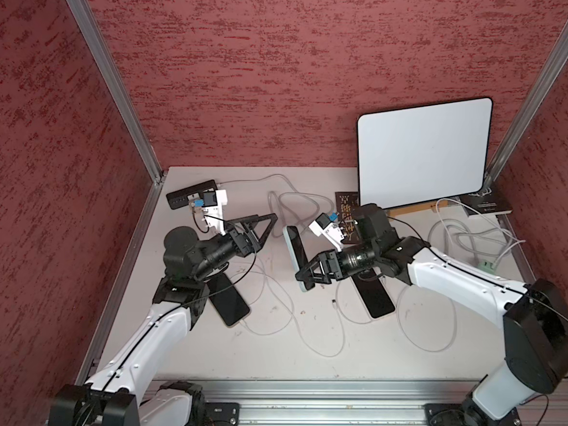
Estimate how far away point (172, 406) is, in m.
0.59
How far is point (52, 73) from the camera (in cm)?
76.6
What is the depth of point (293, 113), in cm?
108.1
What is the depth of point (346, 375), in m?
0.82
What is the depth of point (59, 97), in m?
0.79
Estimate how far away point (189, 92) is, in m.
1.03
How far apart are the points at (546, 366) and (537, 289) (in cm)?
9.7
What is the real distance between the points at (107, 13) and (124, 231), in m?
0.60
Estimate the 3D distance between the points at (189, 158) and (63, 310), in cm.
60.0
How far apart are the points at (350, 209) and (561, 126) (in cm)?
61.7
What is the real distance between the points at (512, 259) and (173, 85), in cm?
111.0
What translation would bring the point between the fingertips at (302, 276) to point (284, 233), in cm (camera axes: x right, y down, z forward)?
-3.7, -9.7, -1.8
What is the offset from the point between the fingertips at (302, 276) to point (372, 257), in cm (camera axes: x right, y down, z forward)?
14.4, -5.1, -6.9
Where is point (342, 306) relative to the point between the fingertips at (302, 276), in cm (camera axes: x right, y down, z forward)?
10.4, 11.2, 15.2
